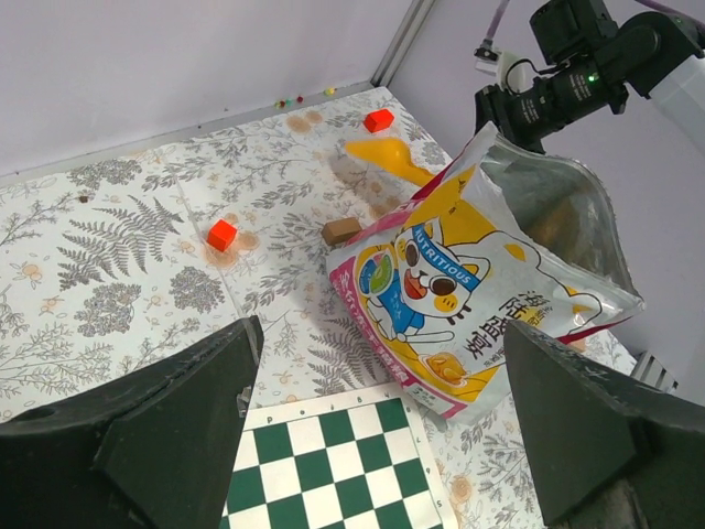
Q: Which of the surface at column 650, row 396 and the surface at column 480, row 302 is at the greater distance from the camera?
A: surface at column 480, row 302
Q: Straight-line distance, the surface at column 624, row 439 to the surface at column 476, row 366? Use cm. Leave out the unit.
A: 42.7
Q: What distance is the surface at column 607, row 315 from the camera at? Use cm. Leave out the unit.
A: 42.1
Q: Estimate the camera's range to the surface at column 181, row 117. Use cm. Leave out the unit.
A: 68.7
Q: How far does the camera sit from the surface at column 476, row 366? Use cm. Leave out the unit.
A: 48.3
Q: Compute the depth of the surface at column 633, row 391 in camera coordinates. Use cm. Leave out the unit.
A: 8.5
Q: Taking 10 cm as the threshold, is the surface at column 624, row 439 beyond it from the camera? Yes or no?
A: no
